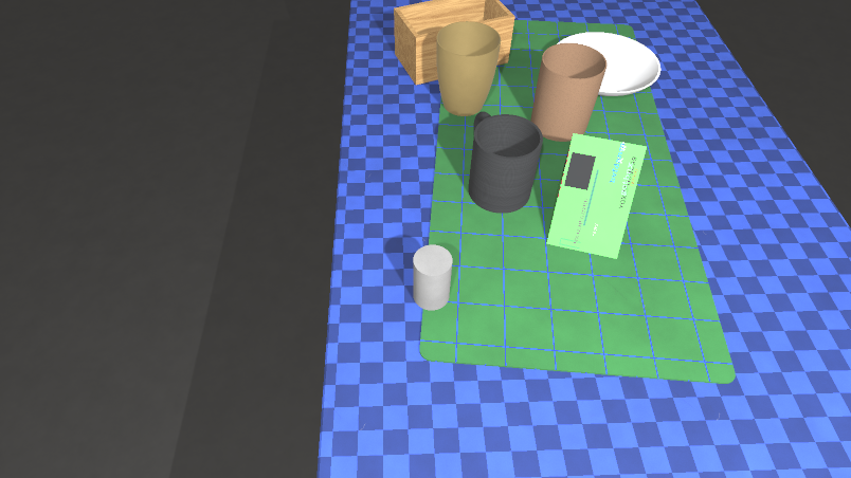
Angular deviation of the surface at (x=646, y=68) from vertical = 49°
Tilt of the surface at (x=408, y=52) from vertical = 0°
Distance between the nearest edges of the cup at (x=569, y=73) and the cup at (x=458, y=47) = 5 centimetres
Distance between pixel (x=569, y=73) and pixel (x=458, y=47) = 14 centimetres
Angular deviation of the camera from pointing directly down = 40°
